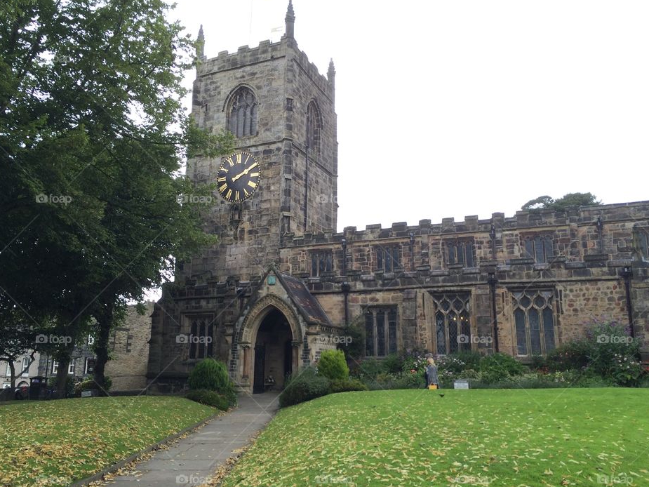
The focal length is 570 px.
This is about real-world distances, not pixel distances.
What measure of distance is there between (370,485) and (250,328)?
18.3m

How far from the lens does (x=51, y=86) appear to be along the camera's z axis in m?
18.2

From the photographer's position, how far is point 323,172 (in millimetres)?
41425

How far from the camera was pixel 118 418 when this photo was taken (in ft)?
56.4

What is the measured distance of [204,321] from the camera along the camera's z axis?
108ft

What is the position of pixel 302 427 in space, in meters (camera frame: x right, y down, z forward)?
(-0.64, 5.24, 16.17)

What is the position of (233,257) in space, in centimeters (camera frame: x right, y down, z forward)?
(-580, 88, 3640)

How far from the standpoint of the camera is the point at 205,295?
33.0 m

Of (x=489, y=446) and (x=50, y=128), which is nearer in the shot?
(x=489, y=446)

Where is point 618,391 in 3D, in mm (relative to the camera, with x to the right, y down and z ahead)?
(9293, 4669, 18044)

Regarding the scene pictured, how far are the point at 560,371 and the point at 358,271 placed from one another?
11195mm

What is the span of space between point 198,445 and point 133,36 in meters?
14.2

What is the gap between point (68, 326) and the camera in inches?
1034

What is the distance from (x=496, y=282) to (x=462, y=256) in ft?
11.3

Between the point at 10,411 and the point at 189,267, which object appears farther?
the point at 189,267

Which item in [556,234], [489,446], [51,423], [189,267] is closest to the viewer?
[489,446]

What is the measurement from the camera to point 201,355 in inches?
1286

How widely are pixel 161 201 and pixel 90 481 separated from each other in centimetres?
1352

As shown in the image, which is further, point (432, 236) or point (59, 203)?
point (432, 236)

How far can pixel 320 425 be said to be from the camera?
51.5 feet

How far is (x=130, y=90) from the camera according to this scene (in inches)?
797

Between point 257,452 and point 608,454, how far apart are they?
26.5 ft

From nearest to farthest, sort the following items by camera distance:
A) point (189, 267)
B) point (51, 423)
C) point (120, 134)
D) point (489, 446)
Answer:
1. point (489, 446)
2. point (51, 423)
3. point (120, 134)
4. point (189, 267)
